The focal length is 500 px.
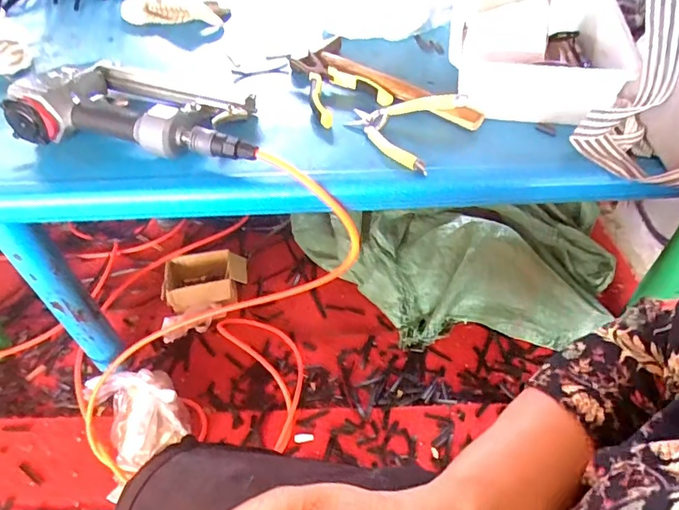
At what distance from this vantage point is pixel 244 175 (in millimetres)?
551

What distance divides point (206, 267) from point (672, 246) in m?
0.863

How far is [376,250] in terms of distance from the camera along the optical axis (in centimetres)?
103.2

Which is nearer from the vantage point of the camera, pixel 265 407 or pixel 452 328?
pixel 265 407

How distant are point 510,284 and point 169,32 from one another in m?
0.747

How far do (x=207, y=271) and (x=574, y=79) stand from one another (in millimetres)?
805

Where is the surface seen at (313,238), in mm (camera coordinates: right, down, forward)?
(-58, -36, 1118)

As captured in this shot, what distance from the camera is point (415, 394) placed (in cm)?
91.9

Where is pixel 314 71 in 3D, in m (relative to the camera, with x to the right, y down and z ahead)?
(-0.034, -0.250, 0.679)

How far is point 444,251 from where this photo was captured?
1.015 m

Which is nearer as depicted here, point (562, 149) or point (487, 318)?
point (562, 149)

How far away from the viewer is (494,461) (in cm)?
22.2

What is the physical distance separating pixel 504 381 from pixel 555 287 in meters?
0.201

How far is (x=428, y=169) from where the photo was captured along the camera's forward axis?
0.549m

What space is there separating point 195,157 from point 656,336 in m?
0.466

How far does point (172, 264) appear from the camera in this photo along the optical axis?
1069 mm

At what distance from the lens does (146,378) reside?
2.704 ft

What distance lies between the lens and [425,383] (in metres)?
0.934

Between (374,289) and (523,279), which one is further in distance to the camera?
(374,289)

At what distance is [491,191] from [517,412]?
33.4 centimetres

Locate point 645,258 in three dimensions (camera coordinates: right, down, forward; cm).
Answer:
(69.8, 0.9, 113.6)

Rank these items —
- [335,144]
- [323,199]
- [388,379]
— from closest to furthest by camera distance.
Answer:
[323,199] < [335,144] < [388,379]

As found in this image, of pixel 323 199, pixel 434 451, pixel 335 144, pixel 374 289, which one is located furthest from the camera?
pixel 374 289
